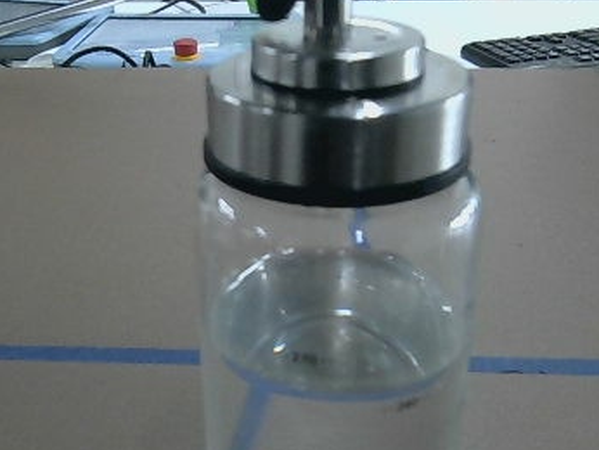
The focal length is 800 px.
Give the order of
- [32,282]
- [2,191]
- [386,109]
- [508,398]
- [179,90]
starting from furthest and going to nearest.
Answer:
[179,90], [2,191], [32,282], [508,398], [386,109]

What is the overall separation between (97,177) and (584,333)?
0.967 feet

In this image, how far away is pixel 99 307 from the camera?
371mm

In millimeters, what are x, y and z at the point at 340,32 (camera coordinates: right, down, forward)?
(7, -34, 144)

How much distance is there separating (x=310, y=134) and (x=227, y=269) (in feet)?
0.103

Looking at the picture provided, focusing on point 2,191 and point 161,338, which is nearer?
point 161,338

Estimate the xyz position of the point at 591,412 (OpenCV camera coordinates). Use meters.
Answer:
(0.112, 0.072, 0.315)

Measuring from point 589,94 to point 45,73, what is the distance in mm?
444

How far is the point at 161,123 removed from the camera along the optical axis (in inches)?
22.64

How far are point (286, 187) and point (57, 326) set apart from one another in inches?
9.78

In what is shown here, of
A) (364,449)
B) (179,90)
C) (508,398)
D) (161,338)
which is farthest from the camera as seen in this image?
(179,90)

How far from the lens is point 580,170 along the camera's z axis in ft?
1.680

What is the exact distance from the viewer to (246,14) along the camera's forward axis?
114.0 centimetres

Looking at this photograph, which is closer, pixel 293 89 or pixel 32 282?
pixel 293 89

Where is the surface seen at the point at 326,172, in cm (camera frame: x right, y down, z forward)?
(0.4, -0.9, 13.7)

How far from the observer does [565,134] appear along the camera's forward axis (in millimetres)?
564

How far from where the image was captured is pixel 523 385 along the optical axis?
0.329 m

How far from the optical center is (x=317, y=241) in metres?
0.141

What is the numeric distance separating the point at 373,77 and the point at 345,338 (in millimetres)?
47

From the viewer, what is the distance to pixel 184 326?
0.358m

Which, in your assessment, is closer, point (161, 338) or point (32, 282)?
point (161, 338)

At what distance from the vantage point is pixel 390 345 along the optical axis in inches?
5.88

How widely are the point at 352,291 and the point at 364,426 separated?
0.030 meters
